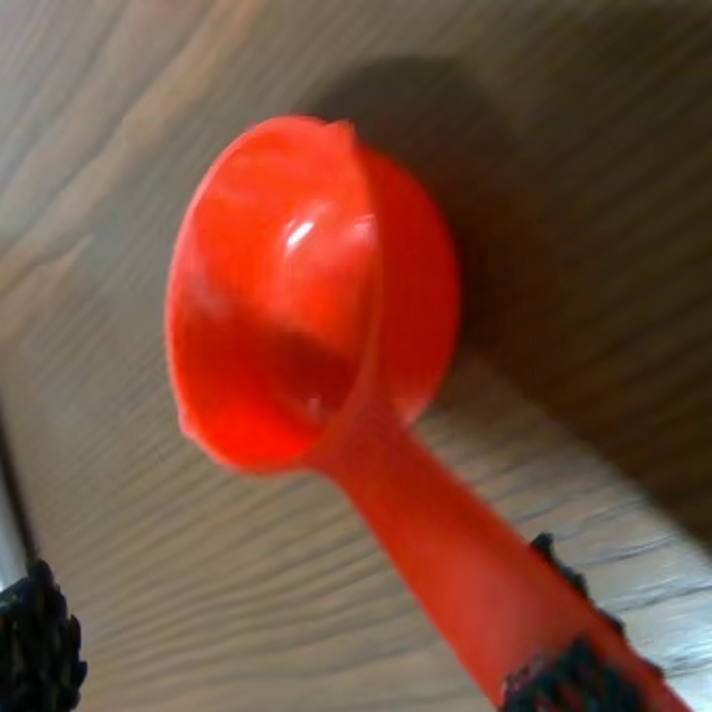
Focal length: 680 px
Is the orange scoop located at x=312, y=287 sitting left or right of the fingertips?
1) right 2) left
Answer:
2) left
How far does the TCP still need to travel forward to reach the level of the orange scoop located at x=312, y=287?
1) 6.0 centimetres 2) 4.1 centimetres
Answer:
1) 6.0 centimetres
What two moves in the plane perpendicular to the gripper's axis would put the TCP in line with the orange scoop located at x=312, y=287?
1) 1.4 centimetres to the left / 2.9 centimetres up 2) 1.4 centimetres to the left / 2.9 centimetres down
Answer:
1) 1.4 centimetres to the left / 2.9 centimetres up
